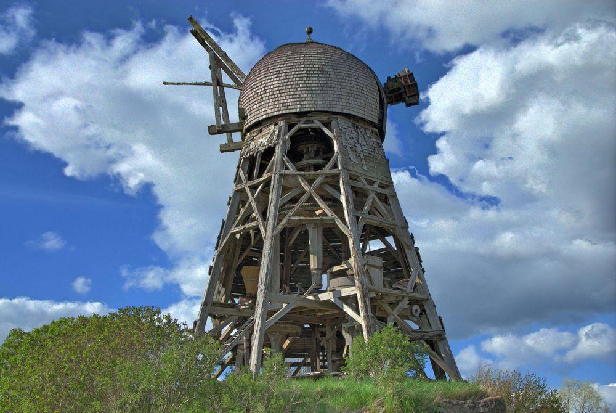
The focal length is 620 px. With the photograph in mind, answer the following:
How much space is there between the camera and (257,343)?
18391 millimetres

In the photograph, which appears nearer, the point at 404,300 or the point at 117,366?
the point at 117,366

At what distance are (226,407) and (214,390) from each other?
0.46 meters

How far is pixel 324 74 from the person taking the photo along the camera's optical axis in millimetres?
23562

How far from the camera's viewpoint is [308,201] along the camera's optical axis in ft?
77.3

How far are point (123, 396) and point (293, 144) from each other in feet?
49.4

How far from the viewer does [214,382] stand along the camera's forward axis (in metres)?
12.4

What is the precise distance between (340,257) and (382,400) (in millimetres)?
14743

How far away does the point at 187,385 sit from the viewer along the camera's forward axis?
1201cm

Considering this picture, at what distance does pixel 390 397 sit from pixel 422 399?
961mm

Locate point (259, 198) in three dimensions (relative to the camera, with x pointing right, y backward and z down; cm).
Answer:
(-186, -2344, -29)

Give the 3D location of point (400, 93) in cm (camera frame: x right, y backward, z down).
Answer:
(418, -2803, -514)

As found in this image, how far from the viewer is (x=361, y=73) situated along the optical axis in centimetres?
2452

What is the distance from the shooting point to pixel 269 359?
46.2 feet

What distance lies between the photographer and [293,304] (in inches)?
782

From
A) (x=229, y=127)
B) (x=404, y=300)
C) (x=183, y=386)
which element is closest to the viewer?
(x=183, y=386)

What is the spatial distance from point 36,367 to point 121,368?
281 cm

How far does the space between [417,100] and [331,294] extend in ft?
39.3

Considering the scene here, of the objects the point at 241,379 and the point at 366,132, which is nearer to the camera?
the point at 241,379

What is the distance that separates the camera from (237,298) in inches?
1093

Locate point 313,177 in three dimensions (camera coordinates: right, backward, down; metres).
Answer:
(0.19, -22.36, -1.06)

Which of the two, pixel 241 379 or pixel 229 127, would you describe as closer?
pixel 241 379

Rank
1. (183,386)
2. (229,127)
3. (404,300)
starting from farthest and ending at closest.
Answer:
(229,127), (404,300), (183,386)
